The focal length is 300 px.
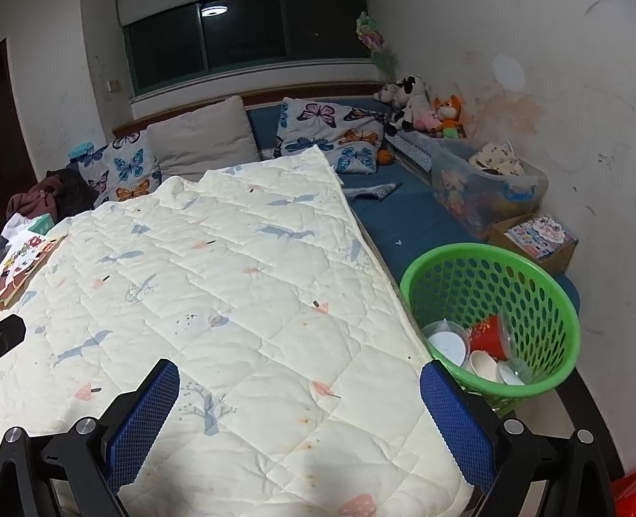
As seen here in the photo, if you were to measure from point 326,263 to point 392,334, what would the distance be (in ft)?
0.427

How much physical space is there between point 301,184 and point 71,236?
1.825ft

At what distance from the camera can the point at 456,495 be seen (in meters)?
0.144

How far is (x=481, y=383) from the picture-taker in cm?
24.6

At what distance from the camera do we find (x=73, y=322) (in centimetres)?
30.3

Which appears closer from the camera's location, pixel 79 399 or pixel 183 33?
pixel 79 399

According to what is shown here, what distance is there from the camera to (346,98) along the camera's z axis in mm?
1649

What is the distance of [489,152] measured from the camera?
883 millimetres

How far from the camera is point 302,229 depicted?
434 millimetres

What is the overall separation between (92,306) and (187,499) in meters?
0.306

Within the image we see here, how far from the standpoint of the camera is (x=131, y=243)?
45.7 cm

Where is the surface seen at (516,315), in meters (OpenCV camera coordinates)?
(0.339, 0.090, 0.421)

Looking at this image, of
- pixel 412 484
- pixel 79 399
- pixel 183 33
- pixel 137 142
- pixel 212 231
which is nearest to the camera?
pixel 412 484

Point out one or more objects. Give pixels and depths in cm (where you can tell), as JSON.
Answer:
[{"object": "green perforated basket", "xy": [535, 285], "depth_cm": 38.0}, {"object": "clear storage bin", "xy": [486, 183]}, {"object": "red cup", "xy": [489, 336], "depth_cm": 39.1}]

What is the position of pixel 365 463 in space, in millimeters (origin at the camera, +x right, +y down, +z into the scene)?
(36, 144, 174)

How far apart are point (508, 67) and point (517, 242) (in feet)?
2.312

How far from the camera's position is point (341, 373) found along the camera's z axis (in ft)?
0.792

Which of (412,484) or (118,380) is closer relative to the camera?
(412,484)
